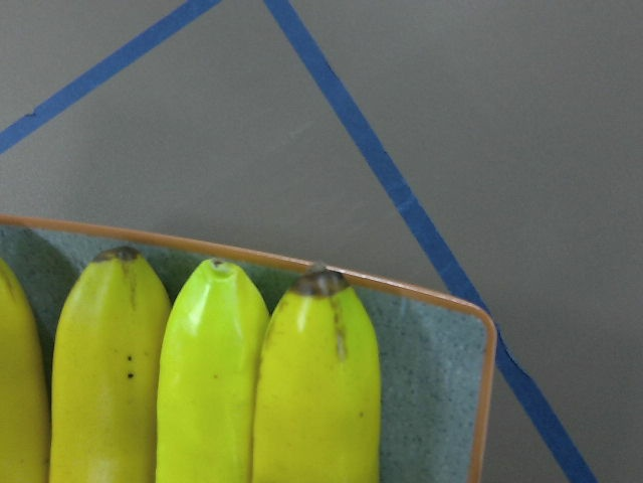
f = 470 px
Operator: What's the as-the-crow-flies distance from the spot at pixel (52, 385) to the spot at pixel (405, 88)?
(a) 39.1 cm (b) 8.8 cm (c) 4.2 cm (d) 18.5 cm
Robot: d
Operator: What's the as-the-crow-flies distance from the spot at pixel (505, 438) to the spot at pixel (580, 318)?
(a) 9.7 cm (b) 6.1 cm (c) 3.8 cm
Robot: b
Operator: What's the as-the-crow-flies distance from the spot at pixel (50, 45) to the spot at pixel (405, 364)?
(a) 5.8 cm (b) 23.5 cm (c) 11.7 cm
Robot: b
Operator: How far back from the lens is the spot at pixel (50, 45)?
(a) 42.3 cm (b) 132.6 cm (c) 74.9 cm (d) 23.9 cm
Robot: d
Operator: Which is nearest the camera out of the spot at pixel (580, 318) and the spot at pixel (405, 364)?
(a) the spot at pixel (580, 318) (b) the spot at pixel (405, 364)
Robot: b
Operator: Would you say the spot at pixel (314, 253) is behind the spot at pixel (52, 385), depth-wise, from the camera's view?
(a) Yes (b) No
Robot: a
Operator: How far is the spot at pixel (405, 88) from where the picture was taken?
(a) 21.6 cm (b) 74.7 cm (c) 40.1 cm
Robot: a
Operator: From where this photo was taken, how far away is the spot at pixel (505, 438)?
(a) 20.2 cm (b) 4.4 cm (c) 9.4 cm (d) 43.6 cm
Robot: a
